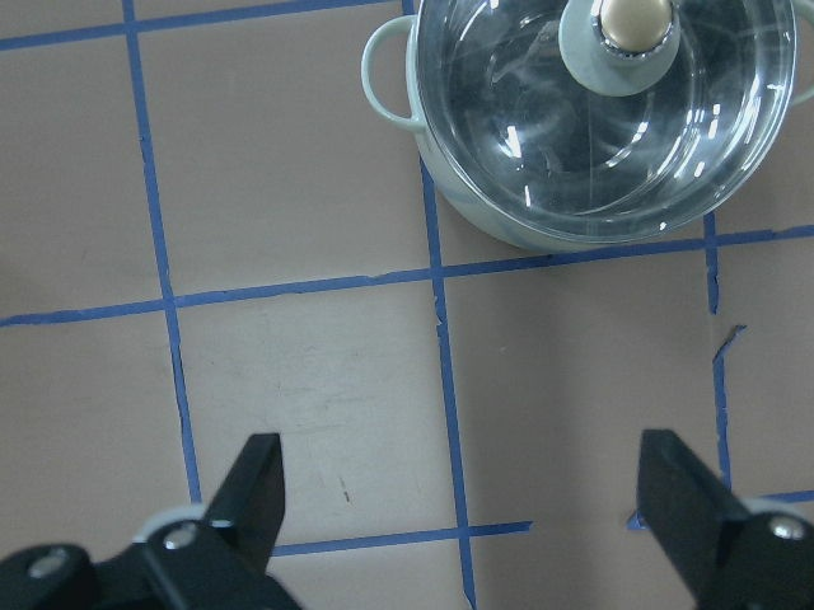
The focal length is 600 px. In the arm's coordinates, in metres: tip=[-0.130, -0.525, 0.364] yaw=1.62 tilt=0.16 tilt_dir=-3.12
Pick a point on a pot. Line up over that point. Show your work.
Pot: pixel (509, 216)
Spot straight below the gripper: (439, 327)
Gap right in the image ≈ 0.044 m
Gap up in the image ≈ 0.082 m
Image right, in the arm's axes = (cos(yaw), sin(yaw)) = (cos(1.62), sin(1.62)) = (-0.049, 0.999)
Image up, in the arm's axes = (-sin(yaw), cos(yaw)) = (-0.999, -0.049)
Move = gap right * image right + gap up * image up = 0.044 * (-0.049, 0.999) + 0.082 * (-0.999, -0.049) = (-0.084, 0.040) m
Goal = tip + move = (-0.130, -0.525) + (-0.084, 0.040) = (-0.214, -0.485) m
Distance to move = sqrt((-0.084)^2 + 0.040^2) = 0.093 m
Lined up already (within 0.02 m)? 0.093 >= 0.02, so no
